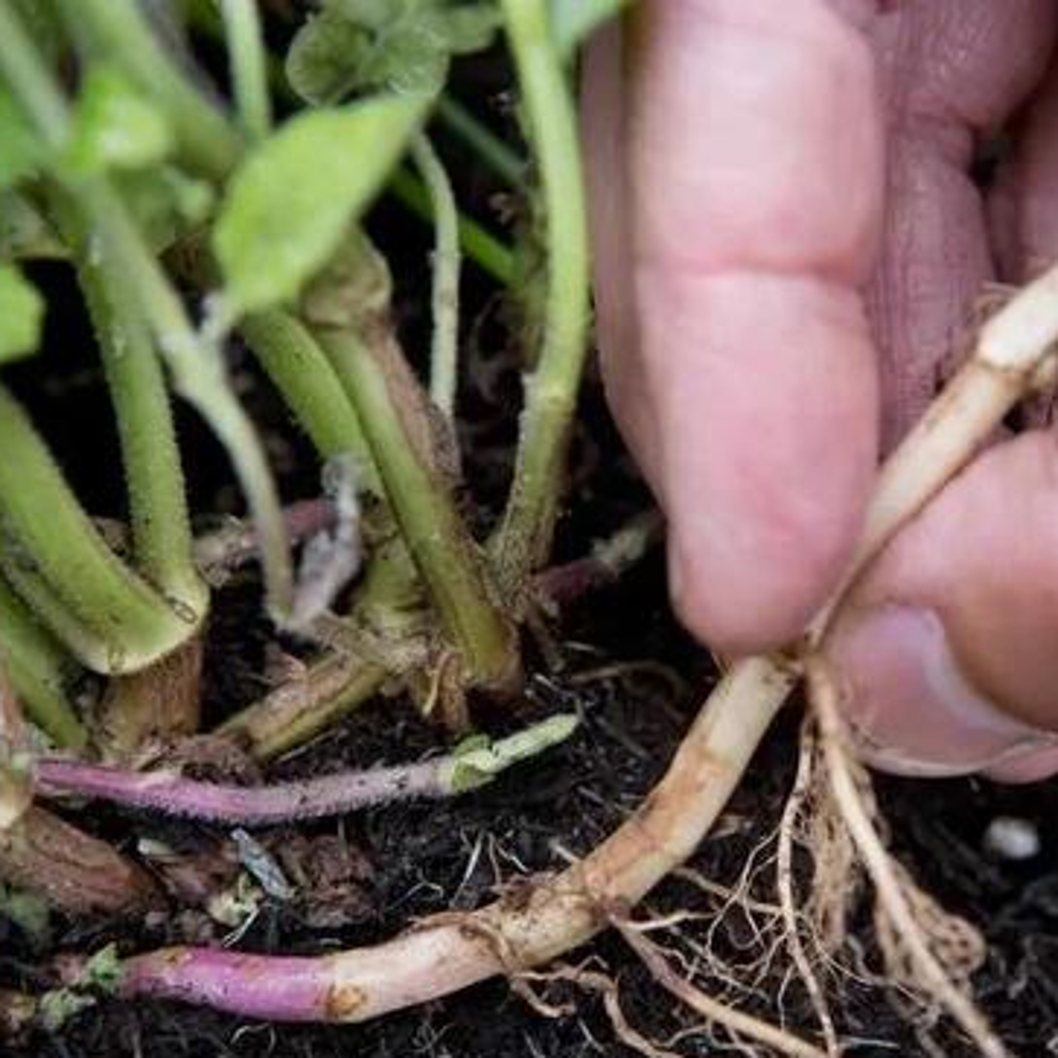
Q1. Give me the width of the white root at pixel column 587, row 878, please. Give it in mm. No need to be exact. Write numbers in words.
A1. five millimetres

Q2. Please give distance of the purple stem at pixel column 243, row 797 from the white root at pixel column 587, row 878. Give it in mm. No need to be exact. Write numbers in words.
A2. thirty-one millimetres

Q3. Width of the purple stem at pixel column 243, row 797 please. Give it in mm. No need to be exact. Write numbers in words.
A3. three millimetres

